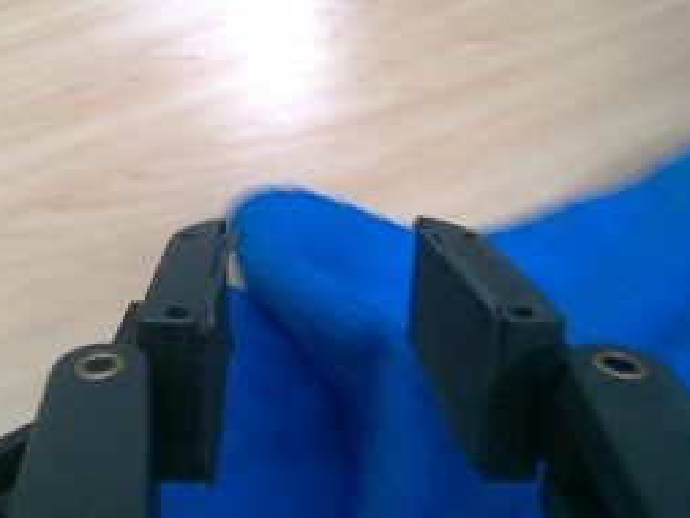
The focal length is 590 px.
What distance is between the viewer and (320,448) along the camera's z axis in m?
0.146

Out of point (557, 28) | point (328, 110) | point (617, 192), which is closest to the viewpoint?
point (617, 192)

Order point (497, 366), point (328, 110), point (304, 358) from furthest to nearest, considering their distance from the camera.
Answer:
point (328, 110)
point (304, 358)
point (497, 366)

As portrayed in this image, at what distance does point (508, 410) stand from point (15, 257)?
161mm

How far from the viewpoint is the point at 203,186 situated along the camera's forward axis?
0.207 m

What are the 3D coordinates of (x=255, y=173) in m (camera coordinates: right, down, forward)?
(-0.033, -0.031, 0.213)

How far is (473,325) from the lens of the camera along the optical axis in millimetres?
85

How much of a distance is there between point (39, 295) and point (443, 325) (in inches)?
5.23

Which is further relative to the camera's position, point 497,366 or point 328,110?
point 328,110

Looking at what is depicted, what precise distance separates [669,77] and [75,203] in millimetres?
257

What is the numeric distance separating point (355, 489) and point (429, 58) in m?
0.196

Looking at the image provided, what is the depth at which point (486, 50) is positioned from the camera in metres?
0.277

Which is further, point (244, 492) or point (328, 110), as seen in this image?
point (328, 110)

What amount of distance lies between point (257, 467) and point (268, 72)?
0.170 metres

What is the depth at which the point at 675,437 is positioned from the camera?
0.206ft

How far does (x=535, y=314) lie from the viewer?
7.9cm

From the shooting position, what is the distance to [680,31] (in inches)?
11.95

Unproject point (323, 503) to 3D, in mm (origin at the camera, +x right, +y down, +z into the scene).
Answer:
(-5, 54, 134)

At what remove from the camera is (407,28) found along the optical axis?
0.280m

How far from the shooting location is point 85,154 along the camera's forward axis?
0.208 metres

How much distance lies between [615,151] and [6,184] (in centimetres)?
23.0

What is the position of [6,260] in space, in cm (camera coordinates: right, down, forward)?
(-10.9, 0.1, 17.7)

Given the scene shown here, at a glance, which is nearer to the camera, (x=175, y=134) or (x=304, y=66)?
(x=175, y=134)
